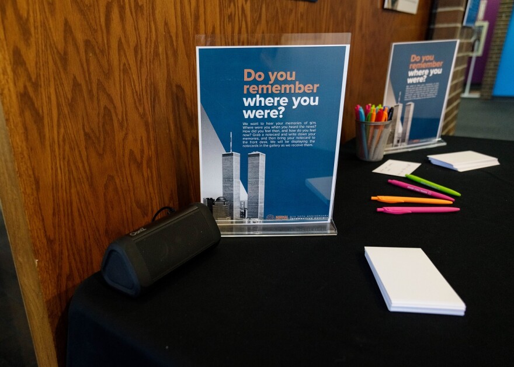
The pen cup near (x=371, y=139) is less than 60 centimeters from camera, true? Write 1 for yes and 0 for no. 0
The poster in clear stand near (x=270, y=137) is less than 30 centimeters from camera, true? Write 1 for yes and 0 for no. 0
The magenta pen near (x=416, y=209) is less than 100 centimeters from camera, true? Write 1 for yes and 0 for no. 1
The white notepad near (x=412, y=281) is less than 27 centimeters from camera, true? Write 1 for yes and 0 for no. 0
The acrylic stand base near (x=277, y=228) is less than 40 centimeters from camera, true? Write 1 for yes and 0 for no. 0
Point (x=67, y=287) is less than 130 centimeters from camera, true? Write 1 for yes and 0 for no. 1
